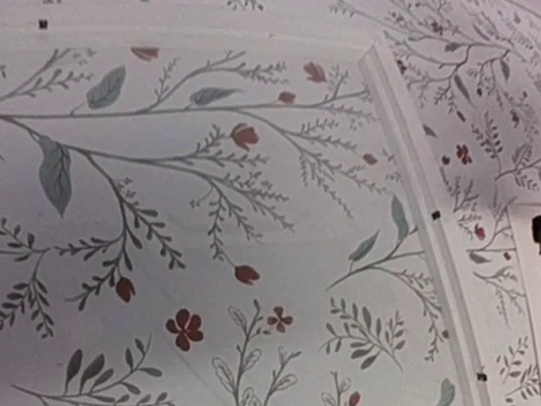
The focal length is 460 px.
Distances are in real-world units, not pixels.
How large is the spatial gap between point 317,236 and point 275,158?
0.154 feet

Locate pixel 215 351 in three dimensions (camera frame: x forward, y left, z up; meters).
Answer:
(0.192, 0.024, -0.065)

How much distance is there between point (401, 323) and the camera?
23.8 cm

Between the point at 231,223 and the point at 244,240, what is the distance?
0.035 feet

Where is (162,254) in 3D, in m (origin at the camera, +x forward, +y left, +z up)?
(0.200, 0.048, -0.022)

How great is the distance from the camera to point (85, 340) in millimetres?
172

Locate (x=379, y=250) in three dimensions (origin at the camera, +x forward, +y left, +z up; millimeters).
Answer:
(250, -61, -26)

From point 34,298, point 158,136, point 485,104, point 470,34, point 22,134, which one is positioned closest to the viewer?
point 34,298

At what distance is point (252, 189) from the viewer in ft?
0.759

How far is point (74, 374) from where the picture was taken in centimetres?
16.5

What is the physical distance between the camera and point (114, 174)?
0.204 meters

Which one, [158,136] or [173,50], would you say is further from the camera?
[173,50]

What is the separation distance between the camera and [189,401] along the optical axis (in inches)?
7.06

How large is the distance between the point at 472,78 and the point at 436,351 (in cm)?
24.3

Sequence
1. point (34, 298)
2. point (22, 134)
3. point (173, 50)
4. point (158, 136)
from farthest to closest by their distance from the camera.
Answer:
point (173, 50) > point (158, 136) > point (22, 134) > point (34, 298)

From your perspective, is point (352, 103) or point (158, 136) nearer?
point (158, 136)

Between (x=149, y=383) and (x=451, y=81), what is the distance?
0.314 m

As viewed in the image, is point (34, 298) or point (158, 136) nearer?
point (34, 298)

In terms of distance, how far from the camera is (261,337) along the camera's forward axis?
0.666ft

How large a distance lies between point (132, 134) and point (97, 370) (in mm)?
111

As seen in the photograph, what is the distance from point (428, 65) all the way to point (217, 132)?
199mm

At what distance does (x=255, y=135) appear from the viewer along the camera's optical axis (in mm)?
244

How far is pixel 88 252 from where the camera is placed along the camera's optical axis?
0.186 metres
